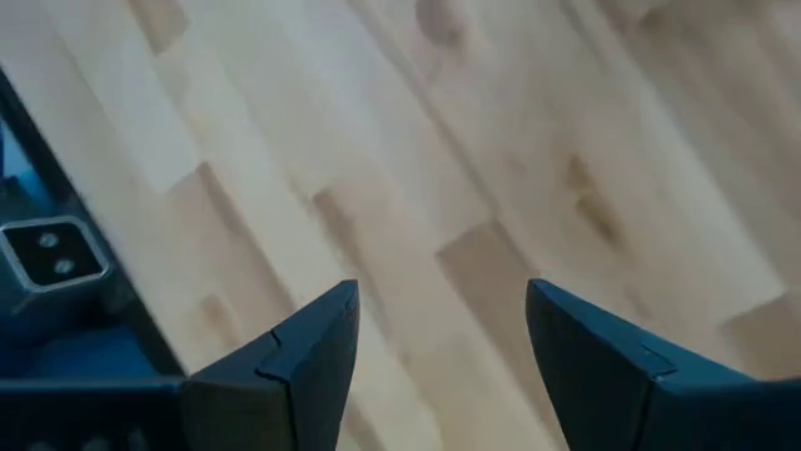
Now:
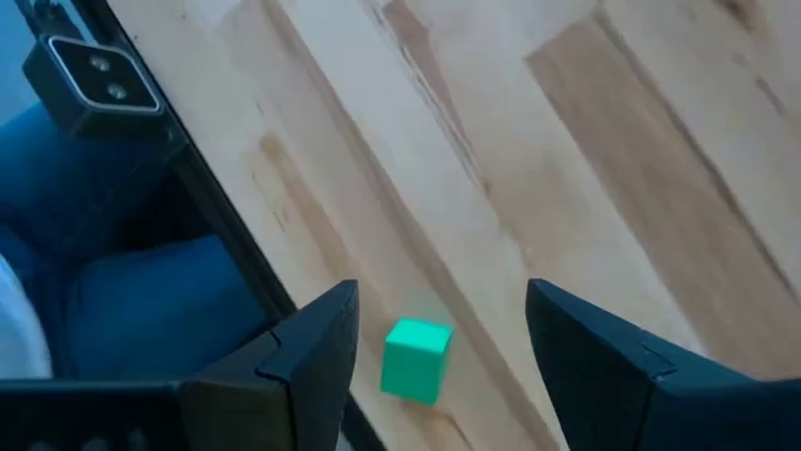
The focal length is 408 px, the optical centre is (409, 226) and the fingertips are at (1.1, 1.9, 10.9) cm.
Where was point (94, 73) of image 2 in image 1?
[42, 252]
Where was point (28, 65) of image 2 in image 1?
out of view
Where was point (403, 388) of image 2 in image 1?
out of view
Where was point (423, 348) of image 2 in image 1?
out of view
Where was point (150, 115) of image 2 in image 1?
[95, 282]
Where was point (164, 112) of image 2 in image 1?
[110, 273]
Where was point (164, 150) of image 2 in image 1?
[110, 304]
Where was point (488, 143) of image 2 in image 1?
[406, 323]
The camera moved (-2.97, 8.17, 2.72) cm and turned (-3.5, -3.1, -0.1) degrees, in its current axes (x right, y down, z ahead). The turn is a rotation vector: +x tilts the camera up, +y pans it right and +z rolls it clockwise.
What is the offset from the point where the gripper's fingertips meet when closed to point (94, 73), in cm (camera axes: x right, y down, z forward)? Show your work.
In image 1: (42, 252)
Lens distortion: small
Without the rotation = (42, 252) rotated by (3.5, 3.1, 0.1) degrees = (81, 226)
Disparity in y = 226 - 73 = 153 px
Pixels from centre = 226 - 226 = 0 px
Depth = (focal length * move down - pixels from centre * move ahead) / disparity = (408 * 8.17 - 0 * 2.72) / 153 = (3333.36 - 0) / 153 = 3333.36 / 153 = 21.8 cm
Right of the camera: about -17.1 cm
Down from the camera: about -8.3 cm
Offset = (right, down, depth) - fingertips = (-17.1, -8.3, 21.8) - (1.1, 1.9, 10.9) = (-18.2, -10.2, 10.9) cm
Between the fingers? no
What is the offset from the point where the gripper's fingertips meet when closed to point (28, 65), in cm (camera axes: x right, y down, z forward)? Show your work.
In image 1: out of view, so can't triangulate
Depth by eye: about 20.9 cm
Right of the camera: about -19.8 cm
Down from the camera: about -8.3 cm
Offset = (right, down, depth) - fingertips = (-19.8, -8.3, 20.9) - (1.1, 1.9, 10.9) = (-20.9, -10.2, 10.0) cm
Between the fingers? no
